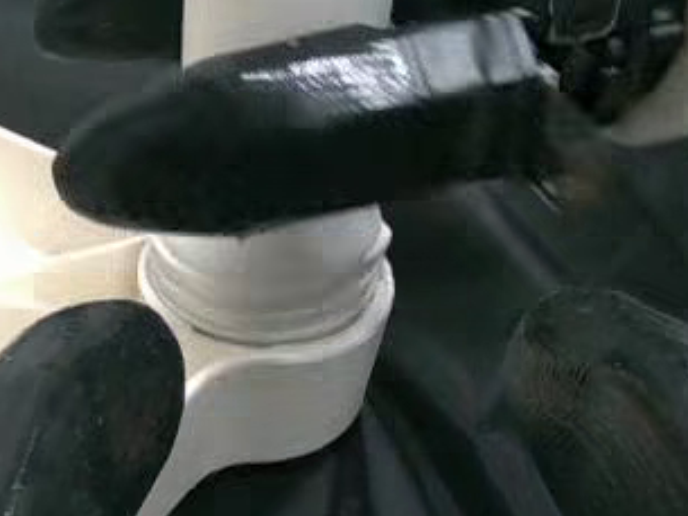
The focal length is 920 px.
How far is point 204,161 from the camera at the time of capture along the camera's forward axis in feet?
0.361

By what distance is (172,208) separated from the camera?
0.372 ft

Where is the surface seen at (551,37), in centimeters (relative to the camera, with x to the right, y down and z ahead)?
(3.1, -3.3, 14.4)

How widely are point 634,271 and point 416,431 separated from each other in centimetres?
10.4

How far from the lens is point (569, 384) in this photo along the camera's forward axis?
8.8cm

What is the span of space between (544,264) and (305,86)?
6.79 inches

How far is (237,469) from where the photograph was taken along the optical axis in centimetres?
19.9

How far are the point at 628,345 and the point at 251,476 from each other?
12.9cm

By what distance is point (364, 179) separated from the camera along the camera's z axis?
120mm

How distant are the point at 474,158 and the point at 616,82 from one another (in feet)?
0.154

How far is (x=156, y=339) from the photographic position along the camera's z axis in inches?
3.75

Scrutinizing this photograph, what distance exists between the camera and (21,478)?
0.203 ft

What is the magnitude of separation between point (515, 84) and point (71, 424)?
0.260 feet

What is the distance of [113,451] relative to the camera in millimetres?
79

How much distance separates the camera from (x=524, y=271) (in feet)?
0.879

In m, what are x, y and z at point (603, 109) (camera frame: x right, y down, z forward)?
(0.045, -0.026, 0.168)

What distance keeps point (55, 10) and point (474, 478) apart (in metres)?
0.135

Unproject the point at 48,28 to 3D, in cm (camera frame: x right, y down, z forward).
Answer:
(-6.4, -5.0, 19.5)
